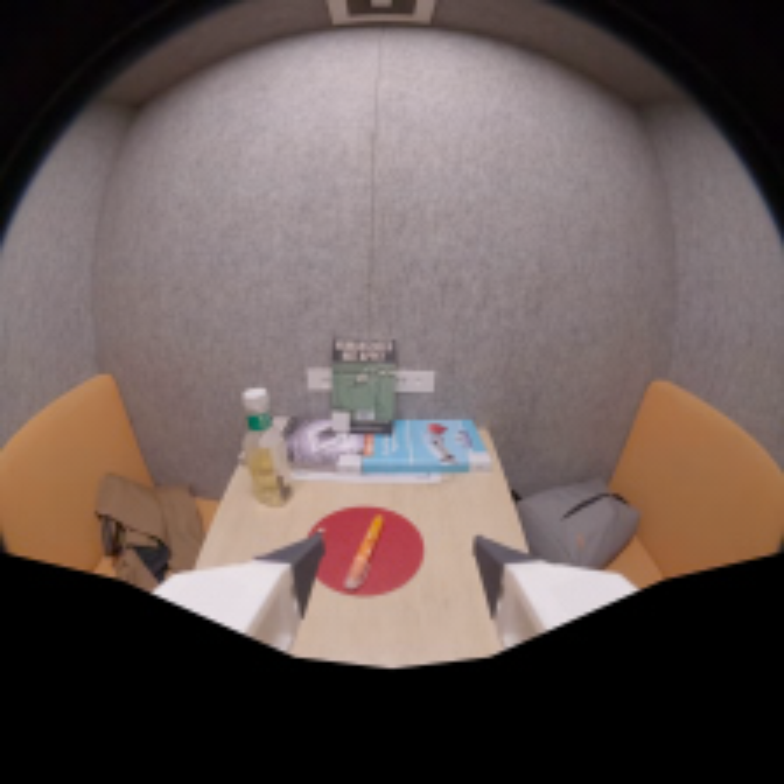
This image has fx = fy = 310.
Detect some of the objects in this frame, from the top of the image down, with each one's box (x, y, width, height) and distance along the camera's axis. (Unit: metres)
- green book: [332, 340, 64, 94]; 0.657 m
- white wall socket: [308, 368, 126, 24]; 0.700 m
- clear plastic bottle: [242, 388, 48, 120]; 0.436 m
- blue book: [284, 420, 206, 56]; 0.633 m
- gray bag: [518, 480, 122, 90]; 0.562 m
- red round mat: [312, 508, 112, 87]; 0.388 m
- orange marker: [343, 514, 42, 78]; 0.354 m

